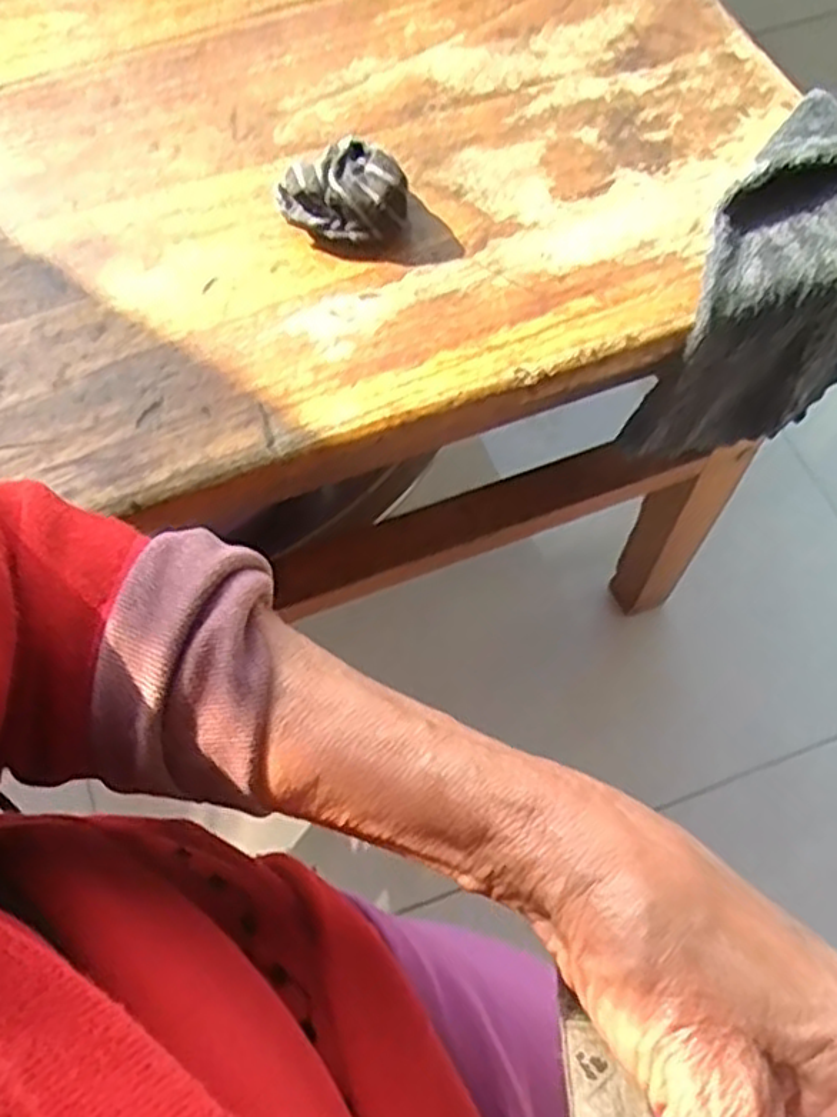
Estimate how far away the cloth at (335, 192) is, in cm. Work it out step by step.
Opposite edges: (276, 192), (409, 192)
Real size ≈ 6.7 cm
Size in the image = 409 - 276 = 133 px
Focal length ≈ 880 px
Distance = focal length × real size / size in the image = 880 × 6.7 / 133 = 44.3 cm
